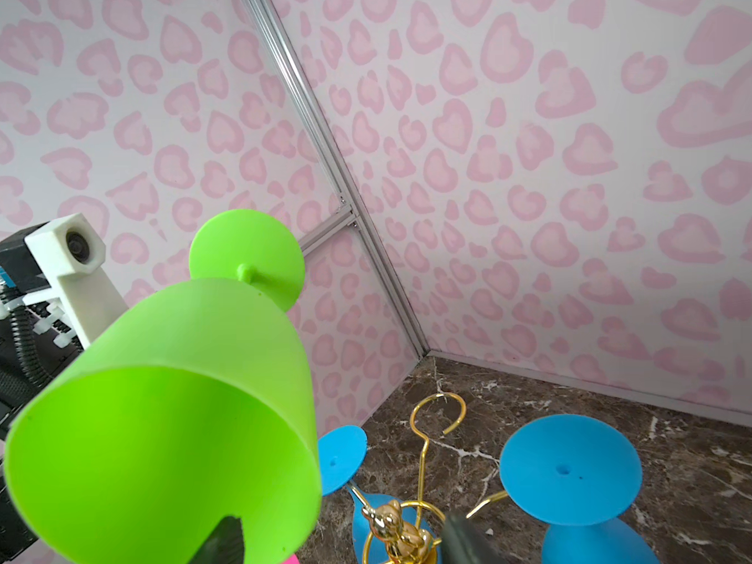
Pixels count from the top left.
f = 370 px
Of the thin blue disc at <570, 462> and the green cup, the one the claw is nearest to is the green cup.
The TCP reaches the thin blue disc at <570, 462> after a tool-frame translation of 5.7 inches to the right, 3.5 inches down and 4.2 inches forward.
